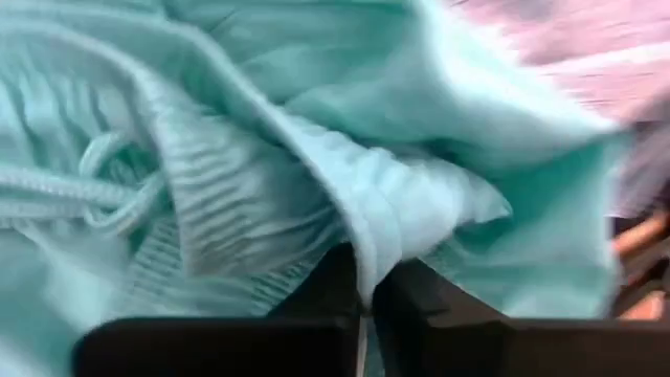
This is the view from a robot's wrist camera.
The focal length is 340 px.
How far away from the viewer does the spot at pixel 93,293 sit? Answer in a sentence.

The spot at pixel 93,293 lies at roughly 10.5cm from the camera.

Give me the range from the camera to the spot at pixel 351,262. Answer in a sentence.

From where the picture was taken, the spot at pixel 351,262 is about 7.8cm away.

Depth reading at the spot at pixel 44,207? Answer in a sentence.

From the viewpoint of this photo, the spot at pixel 44,207 is 10.0cm away.

Kindly provide the distance between the spot at pixel 44,207 and the spot at pixel 351,262. Answer in a sentence.

The segment joining the spot at pixel 44,207 and the spot at pixel 351,262 has a length of 9.4cm.

quick check: the spot at pixel 121,182 or the spot at pixel 500,237 closer to cam? Answer in a sentence.

In the depth comparison of the spot at pixel 121,182 and the spot at pixel 500,237, the closer one is the spot at pixel 121,182.

What's the distance from my viewpoint to the spot at pixel 71,231? Answer in a sentence.

The spot at pixel 71,231 sits 10.3cm from the camera.

What distance separates the spot at pixel 121,182 from the spot at pixel 500,237? Answer in a sentence.

The spot at pixel 121,182 and the spot at pixel 500,237 sit about 13.2cm from each other.

camera to the spot at pixel 89,174 distance pls
Answer in a sentence.

Judging by eye, the spot at pixel 89,174 is 10.0cm from the camera.

